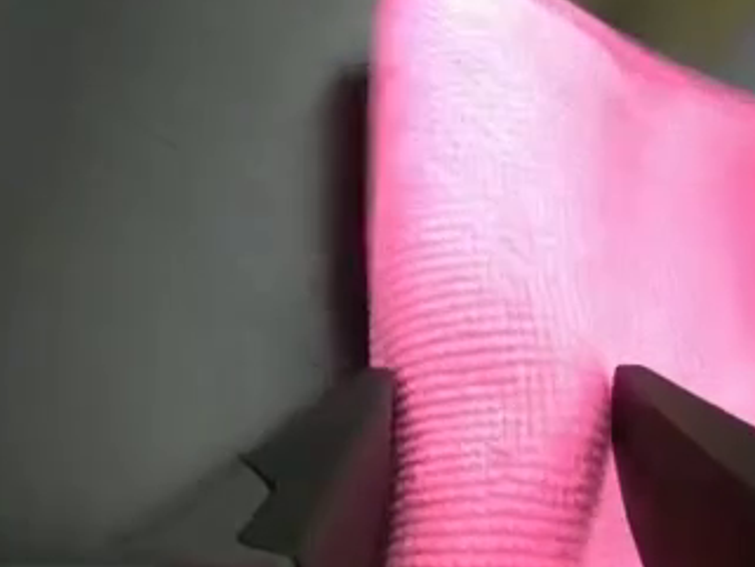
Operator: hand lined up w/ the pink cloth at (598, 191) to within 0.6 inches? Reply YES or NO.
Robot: NO
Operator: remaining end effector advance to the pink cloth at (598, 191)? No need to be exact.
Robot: Projected onto the approach axis, the distance from the fingertips to the pink cloth at (598, 191) comes to 1 inch.
